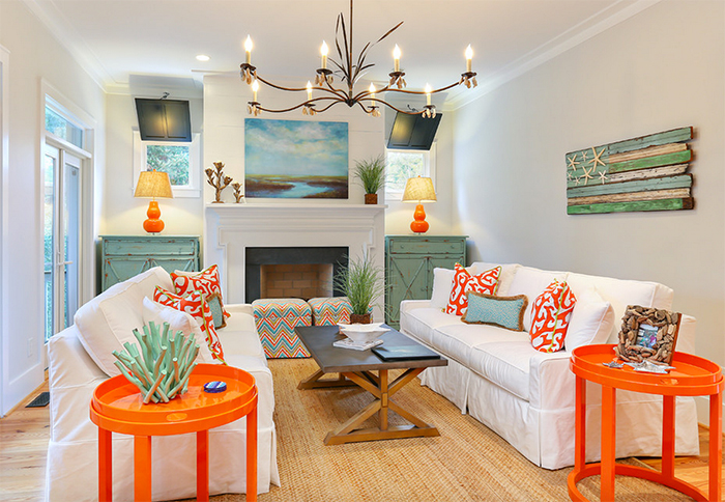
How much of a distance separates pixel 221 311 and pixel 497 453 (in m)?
2.13

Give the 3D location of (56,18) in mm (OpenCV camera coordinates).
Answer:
(-2367, -1798, 4031)

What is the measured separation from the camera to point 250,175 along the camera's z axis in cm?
563

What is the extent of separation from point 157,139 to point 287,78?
1.67 m

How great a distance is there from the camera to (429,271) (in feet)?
19.9

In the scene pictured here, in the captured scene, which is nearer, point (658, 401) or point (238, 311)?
point (658, 401)

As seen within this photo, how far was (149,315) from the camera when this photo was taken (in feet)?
7.82

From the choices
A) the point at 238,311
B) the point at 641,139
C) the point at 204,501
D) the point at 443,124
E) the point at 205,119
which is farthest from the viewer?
the point at 443,124

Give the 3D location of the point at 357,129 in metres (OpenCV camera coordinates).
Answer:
(-0.05, -1.37, 5.88)

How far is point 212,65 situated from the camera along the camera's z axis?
5230 millimetres

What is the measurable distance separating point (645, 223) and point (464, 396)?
1760 millimetres

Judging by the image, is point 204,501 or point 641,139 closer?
point 204,501

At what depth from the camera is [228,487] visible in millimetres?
2260

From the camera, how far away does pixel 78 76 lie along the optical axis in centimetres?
483

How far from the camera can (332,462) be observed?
2596mm

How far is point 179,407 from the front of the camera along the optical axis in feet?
5.62

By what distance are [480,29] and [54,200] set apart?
3925mm

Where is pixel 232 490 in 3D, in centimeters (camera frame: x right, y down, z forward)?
(-56, 104, 226)

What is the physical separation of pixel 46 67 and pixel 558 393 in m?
4.29

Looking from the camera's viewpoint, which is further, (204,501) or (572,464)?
(572,464)

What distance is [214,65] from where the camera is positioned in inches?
206

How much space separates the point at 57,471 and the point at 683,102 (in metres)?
3.96

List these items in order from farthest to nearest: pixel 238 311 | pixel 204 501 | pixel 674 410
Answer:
1. pixel 238 311
2. pixel 674 410
3. pixel 204 501
